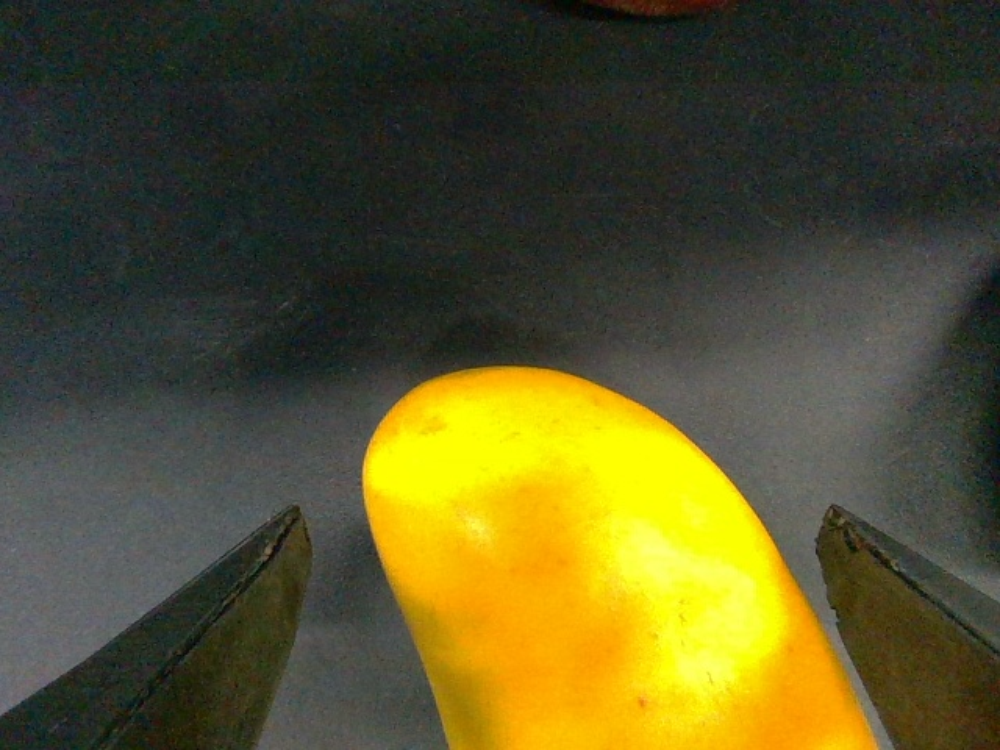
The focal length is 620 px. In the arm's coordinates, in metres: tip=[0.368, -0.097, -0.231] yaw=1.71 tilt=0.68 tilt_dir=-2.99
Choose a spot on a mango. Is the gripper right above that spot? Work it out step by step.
Mango: pixel (596, 594)
Spot straight below the gripper: (549, 522)
Offset right in the picture: about 0.004 m
Offset up in the picture: about -0.008 m
Picture right, in the arm's axes = (cos(yaw), sin(yaw)) = (cos(1.71), sin(1.71)) = (-0.139, 0.990)
Picture up, in the arm's axes = (-sin(yaw), cos(yaw)) = (-0.990, -0.139)
Move = offset right * picture right + offset up * picture up = 0.004 * (-0.139, 0.990) + (-0.008) * (-0.990, -0.139) = (0.007, 0.005) m
Goal = tip + move = (0.368, -0.097) + (0.007, 0.005) = (0.375, -0.092) m
Distance to move = sqrt(0.007^2 + 0.005^2) = 0.009 m
Lined up (within 0.02 m)? 0.009 < 0.02, so yes
